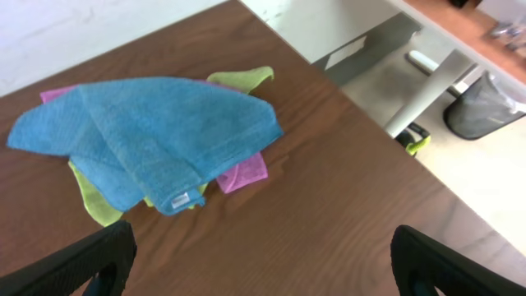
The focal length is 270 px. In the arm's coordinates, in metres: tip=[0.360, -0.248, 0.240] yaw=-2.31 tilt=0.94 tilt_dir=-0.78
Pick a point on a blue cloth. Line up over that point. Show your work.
Blue cloth: pixel (152, 134)
Where the gripper would land: (248, 280)
Offset right in the picture ~ -0.121 m
Offset up in the picture ~ 0.152 m
Picture right, in the arm's axes = (cos(yaw), sin(yaw)) = (cos(-2.31), sin(-2.31)) = (-0.674, -0.739)
Picture up, in the arm's axes = (-sin(yaw), cos(yaw)) = (0.739, -0.674)
Move = offset right * picture right + offset up * picture up = -0.121 * (-0.674, -0.739) + 0.152 * (0.739, -0.674) = (0.194, -0.013) m
Goal = tip + move = (0.360, -0.248) + (0.194, -0.013) = (0.554, -0.261) m
Distance to move = sqrt(0.194**2 + (-0.013)**2) = 0.194 m
Lined up before the move (within 0.02 m)? 0.194 >= 0.02, so no
